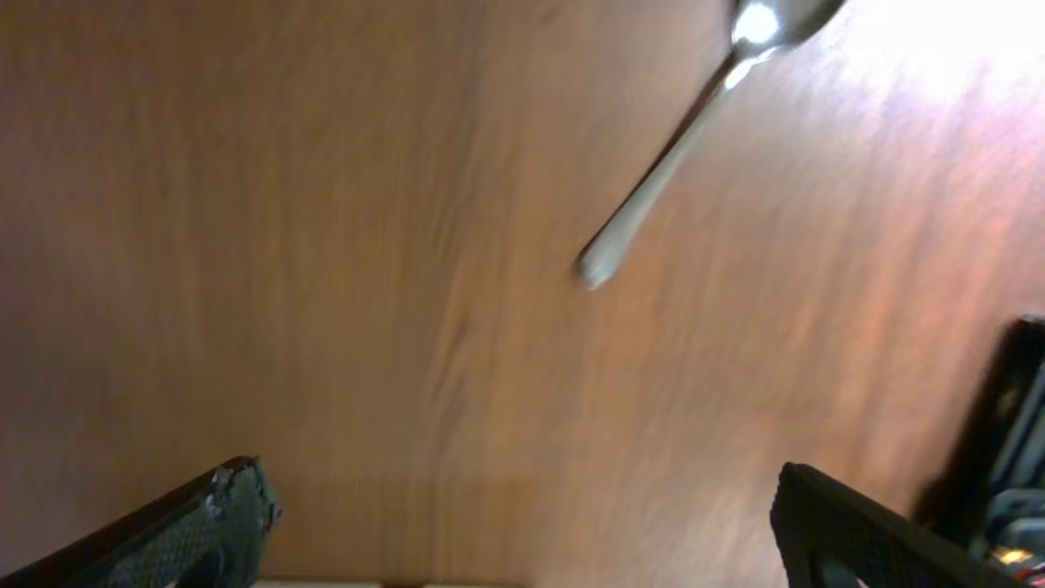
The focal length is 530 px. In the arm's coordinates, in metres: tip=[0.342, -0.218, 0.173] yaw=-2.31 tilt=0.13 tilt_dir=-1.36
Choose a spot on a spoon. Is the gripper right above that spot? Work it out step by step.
Spoon: pixel (763, 38)
Going straight down, the gripper lands at: (493, 246)
Offset right in the picture ≈ 0.126 m
Offset up in the picture ≈ 0.098 m
Picture right, in the arm's axes = (cos(yaw), sin(yaw)) = (cos(-2.31), sin(-2.31)) = (-0.674, -0.739)
Picture up, in the arm's axes = (-sin(yaw), cos(yaw)) = (0.739, -0.674)
Move = offset right * picture right + offset up * picture up = 0.126 * (-0.674, -0.739) + 0.098 * (0.739, -0.674) = (-0.013, -0.159) m
New position = tip + move = (0.342, -0.218) + (-0.013, -0.159) = (0.329, -0.377) m
Distance to move = sqrt((-0.013)^2 + (-0.159)^2) = 0.160 m
Lined up (within 0.02 m)? 0.160 >= 0.02, so no
